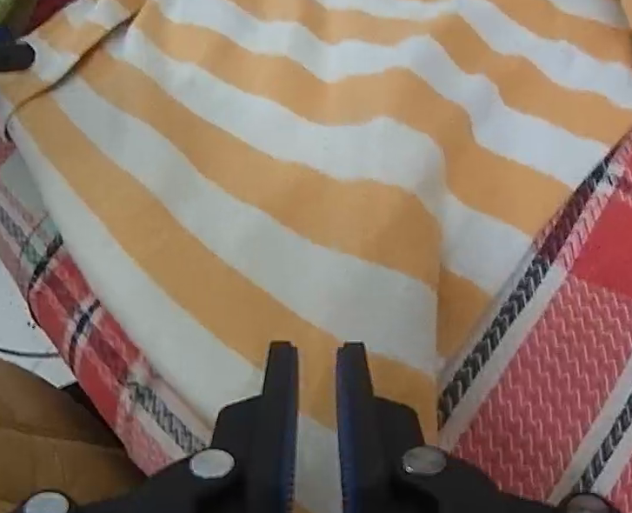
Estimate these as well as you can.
Measured from the camera, the point at (288, 439) is 9.1 cm away.
Measured from the camera, the point at (483, 386) is 15.1 cm away.
Measured from the camera, the point at (452, 394) is 15.3 cm away.
Measured from the camera, the point at (577, 259) is 16.1 cm away.
Measured from the camera, the point at (62, 301) is 22.3 cm away.
Measured from the camera, the point at (43, 29) is 33.9 cm away.
